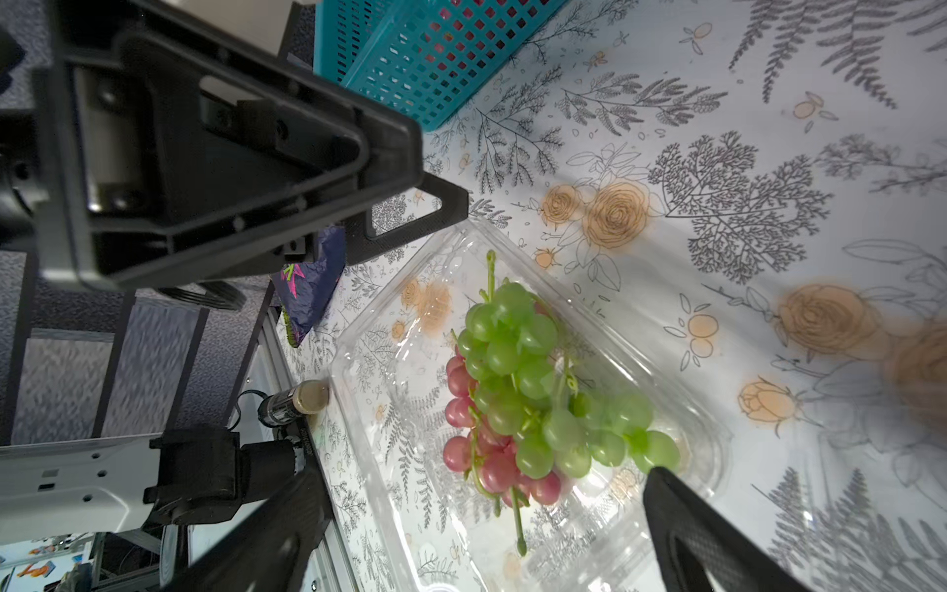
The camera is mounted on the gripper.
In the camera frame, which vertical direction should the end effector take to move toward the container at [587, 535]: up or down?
Down

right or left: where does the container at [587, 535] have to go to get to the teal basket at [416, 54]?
Left

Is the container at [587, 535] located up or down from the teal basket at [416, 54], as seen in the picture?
Down

